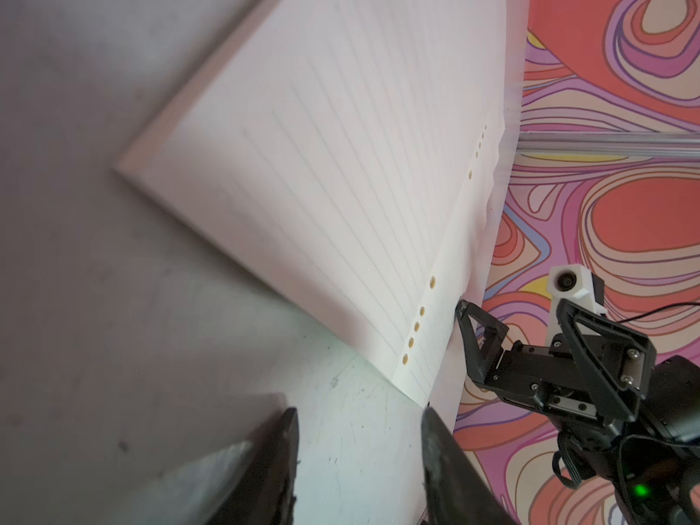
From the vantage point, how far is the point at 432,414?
0.289 feet

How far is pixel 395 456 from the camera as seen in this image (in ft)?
0.747

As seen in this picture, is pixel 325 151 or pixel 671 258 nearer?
pixel 325 151

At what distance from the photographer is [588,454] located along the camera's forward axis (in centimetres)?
27.4

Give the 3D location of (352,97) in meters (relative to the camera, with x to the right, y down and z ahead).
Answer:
(0.001, -0.043, 0.080)

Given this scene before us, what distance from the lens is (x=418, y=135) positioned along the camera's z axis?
125 mm

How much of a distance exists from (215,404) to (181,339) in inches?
0.79

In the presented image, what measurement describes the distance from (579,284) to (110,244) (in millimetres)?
353

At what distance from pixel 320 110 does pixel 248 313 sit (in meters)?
0.050

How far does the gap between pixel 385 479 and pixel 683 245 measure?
28.41 inches

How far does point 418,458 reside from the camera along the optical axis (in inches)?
12.08

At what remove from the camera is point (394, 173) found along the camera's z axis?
0.365 feet

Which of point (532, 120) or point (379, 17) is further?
point (532, 120)

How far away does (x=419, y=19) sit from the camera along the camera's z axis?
4.12 inches

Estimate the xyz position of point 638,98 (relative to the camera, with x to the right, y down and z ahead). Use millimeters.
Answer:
(548, -292, 537)

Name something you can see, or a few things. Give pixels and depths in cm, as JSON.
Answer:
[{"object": "notebook", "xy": [322, 182], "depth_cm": 7.9}]

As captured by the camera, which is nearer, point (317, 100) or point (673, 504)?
point (317, 100)

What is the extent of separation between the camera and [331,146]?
78 mm
